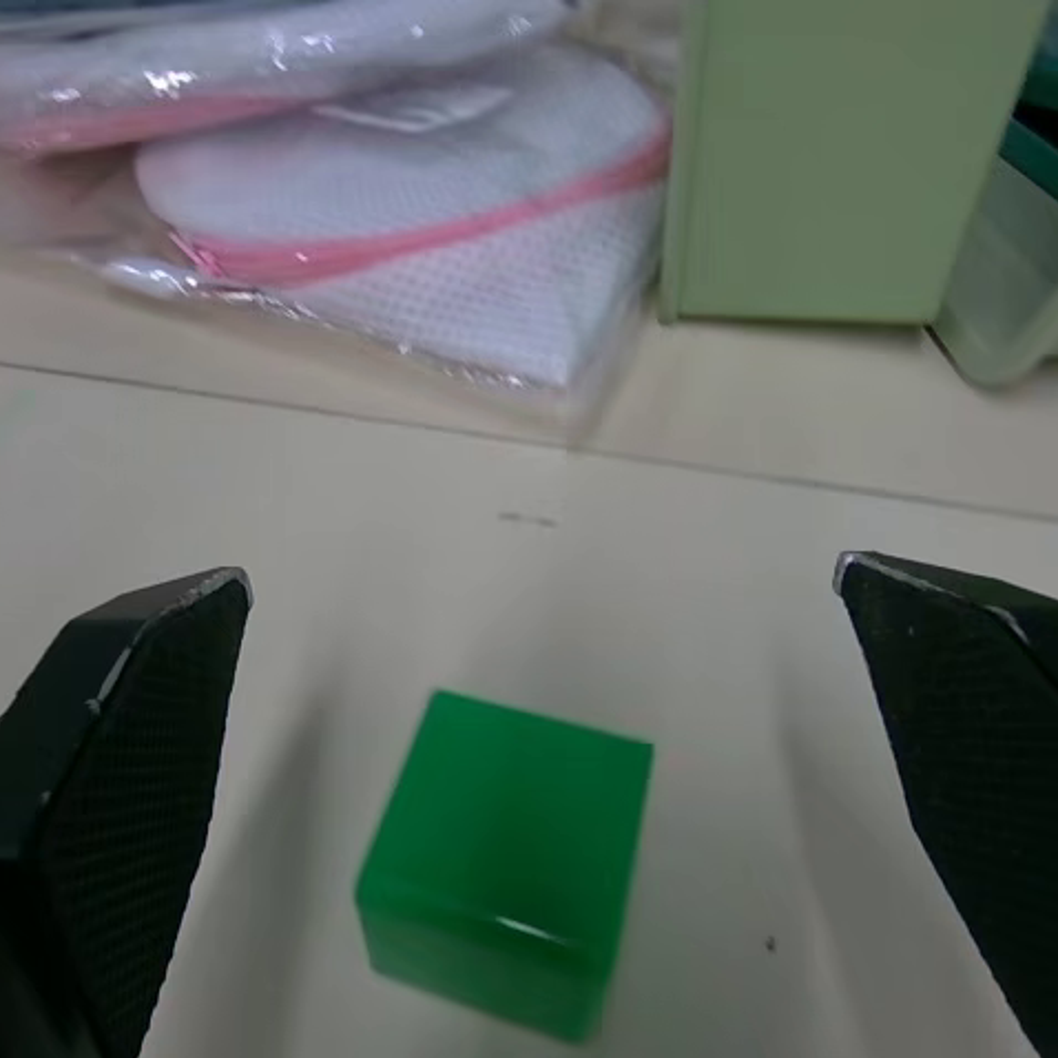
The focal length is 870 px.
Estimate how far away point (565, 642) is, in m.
0.152
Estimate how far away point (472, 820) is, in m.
0.099
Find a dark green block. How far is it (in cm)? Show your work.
Location: (505, 859)
Opposite edges: (465, 1003), (542, 715)
Apparent span = √((542 − 465)² + (1003 − 715)²) = 298 px
Actual span ≈ 3.6 cm
Distance = focal length × actual span ÷ apparent span = 870 × 3.6 ÷ 298 = 10.5 cm
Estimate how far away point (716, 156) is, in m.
0.192
